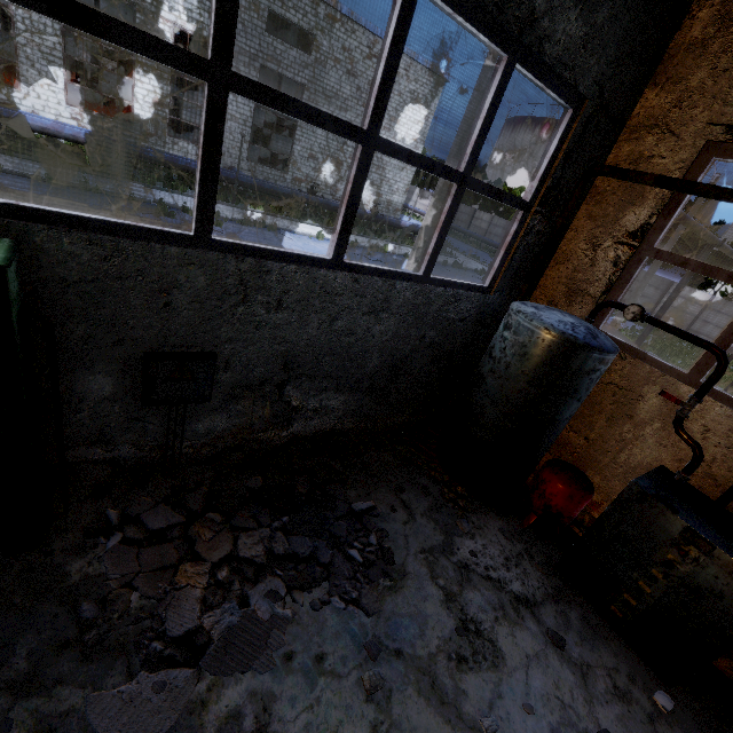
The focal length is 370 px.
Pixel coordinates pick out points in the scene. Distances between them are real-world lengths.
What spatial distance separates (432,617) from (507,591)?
3.67 feet

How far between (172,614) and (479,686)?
109 inches

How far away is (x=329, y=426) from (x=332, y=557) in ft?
5.81

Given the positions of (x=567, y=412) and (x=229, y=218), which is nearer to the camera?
(x=567, y=412)

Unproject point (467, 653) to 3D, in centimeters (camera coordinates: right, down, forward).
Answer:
(98, 276, 353)

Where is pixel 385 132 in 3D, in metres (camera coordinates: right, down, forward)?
(1.40, -17.29, 27.06)

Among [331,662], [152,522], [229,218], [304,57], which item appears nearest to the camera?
[331,662]

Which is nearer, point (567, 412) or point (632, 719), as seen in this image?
point (632, 719)

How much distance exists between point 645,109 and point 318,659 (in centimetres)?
722

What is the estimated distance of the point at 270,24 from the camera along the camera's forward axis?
28.2 metres

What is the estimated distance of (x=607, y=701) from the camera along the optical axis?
11.7 feet

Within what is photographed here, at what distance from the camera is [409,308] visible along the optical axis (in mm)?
4738

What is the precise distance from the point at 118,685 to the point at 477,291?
5.46 metres

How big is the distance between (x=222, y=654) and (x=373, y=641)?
130 centimetres

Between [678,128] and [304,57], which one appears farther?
[304,57]

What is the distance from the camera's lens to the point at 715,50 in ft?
13.7

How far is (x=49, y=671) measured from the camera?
2551mm

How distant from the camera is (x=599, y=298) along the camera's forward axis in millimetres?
5195

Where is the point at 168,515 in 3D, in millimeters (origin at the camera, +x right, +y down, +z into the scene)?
(-2024, 1531, 3754)

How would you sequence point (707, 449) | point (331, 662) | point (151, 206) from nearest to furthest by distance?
point (331, 662) → point (707, 449) → point (151, 206)

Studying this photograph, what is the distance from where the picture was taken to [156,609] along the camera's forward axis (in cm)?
304

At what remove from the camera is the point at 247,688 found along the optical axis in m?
2.80

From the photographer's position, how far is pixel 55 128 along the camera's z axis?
1550cm
